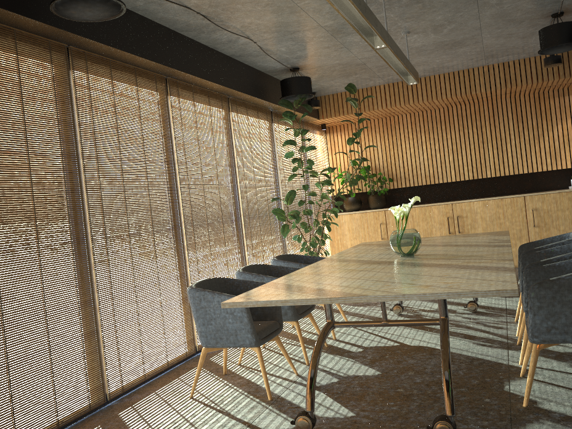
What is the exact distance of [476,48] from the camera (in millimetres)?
7875

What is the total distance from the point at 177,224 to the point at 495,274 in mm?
3602

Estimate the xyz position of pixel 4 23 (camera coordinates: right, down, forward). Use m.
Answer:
(-2.05, -1.40, 4.00)

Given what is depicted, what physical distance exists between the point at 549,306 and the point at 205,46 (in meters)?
4.65

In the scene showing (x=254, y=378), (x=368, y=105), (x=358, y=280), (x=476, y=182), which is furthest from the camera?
(x=476, y=182)

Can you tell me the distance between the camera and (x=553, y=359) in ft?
14.9

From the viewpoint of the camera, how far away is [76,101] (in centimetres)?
467

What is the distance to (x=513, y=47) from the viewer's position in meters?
8.07

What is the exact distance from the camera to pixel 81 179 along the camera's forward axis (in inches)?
182

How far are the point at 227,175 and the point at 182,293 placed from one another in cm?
184

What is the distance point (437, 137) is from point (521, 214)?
85.9 inches

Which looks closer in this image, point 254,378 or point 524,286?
point 524,286

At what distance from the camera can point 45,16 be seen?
4.10 meters

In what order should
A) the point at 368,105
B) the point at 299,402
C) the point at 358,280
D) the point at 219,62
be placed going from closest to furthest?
the point at 358,280 → the point at 299,402 → the point at 219,62 → the point at 368,105

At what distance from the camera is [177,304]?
5.77 m

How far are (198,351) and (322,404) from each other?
7.63 feet

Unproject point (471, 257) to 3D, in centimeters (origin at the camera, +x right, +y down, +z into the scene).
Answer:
(152, 35, 446)

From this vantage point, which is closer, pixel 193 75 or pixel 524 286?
pixel 524 286

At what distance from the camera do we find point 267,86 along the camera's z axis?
26.3 ft

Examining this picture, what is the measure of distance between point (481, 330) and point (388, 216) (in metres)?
4.78

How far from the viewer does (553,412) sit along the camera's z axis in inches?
139

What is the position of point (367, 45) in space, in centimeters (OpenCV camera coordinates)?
(107, -222, 714)

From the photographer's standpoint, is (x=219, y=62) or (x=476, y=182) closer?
(x=219, y=62)
